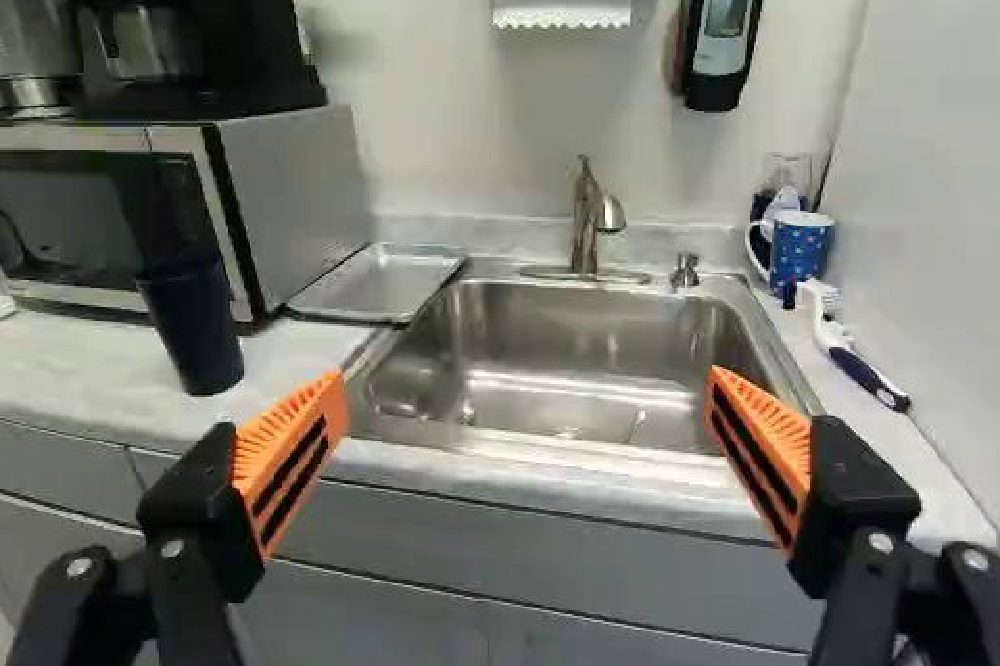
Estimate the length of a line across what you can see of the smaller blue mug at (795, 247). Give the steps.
Actual span ≈ 12.0 cm
Edges: (777, 214), (811, 276)
Apparent span = √((811 − 777)² + (276 − 214)²) = 71 px
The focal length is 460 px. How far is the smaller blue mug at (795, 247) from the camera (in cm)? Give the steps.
Distance from the camera = focal length × actual span / apparent span = 460 × 12.0 / 71 = 77.7 cm
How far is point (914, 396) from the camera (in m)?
0.527
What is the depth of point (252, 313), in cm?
70.4
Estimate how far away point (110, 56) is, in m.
0.672
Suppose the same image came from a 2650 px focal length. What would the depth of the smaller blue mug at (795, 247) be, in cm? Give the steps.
Distance from the camera = focal length × actual span / apparent span = 2650 × 12.0 / 71 = 447.9 cm
